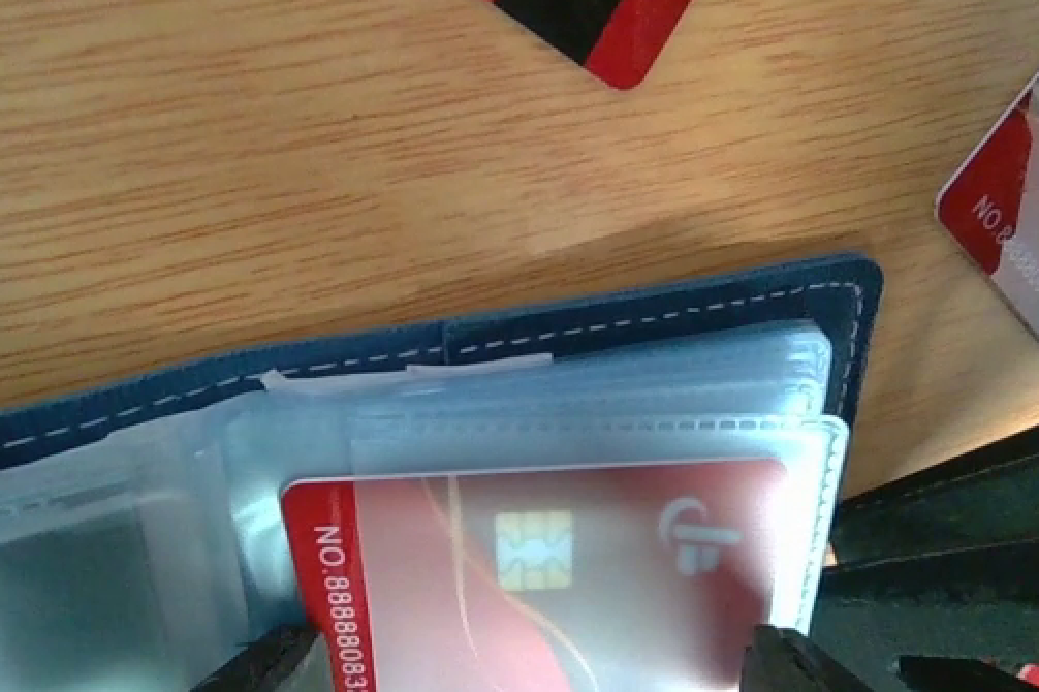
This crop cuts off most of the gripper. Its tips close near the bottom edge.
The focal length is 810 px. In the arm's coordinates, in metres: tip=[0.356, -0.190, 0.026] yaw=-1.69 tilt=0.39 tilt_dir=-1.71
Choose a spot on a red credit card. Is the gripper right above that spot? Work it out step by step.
Red credit card: pixel (540, 633)
Spot straight below the gripper: (529, 659)
Gap right in the picture ≈ 0.001 m
Gap up in the picture ≈ 0.004 m
Picture right, in the arm's axes = (cos(yaw), sin(yaw)) = (cos(-1.69), sin(-1.69)) = (-0.119, -0.993)
Picture up, in the arm's axes = (-sin(yaw), cos(yaw)) = (0.993, -0.119)
Move = gap right × picture right + gap up × picture up = 0.001 × (-0.119, -0.993) + 0.004 × (0.993, -0.119) = (0.004, -0.001) m
Goal = tip + move = (0.356, -0.190) + (0.004, -0.001) = (0.360, -0.191) m
Length of the move = √(0.004² + (-0.001)²) = 0.004 m
Lined up (within 0.02 m)? 0.004 < 0.02, so yes
